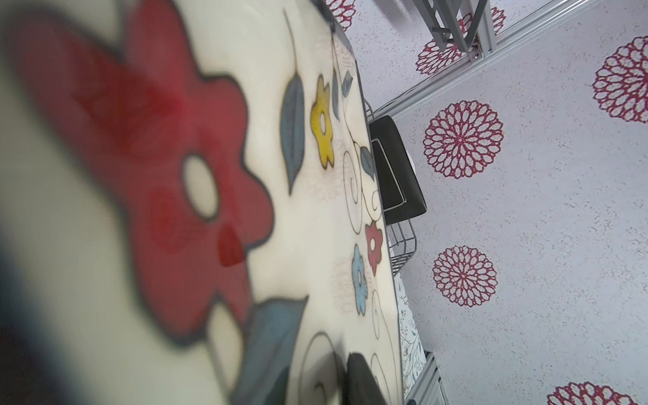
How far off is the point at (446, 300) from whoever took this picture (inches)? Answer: Approximately 32.6 in.
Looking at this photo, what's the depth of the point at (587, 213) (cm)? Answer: Approximately 63.6 cm.
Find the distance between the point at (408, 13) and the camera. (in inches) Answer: Approximately 21.7 in.
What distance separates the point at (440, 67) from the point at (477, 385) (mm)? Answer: Approximately 887 mm.
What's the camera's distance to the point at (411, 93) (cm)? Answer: Approximately 84.3 cm.
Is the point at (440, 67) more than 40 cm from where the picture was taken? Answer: Yes.
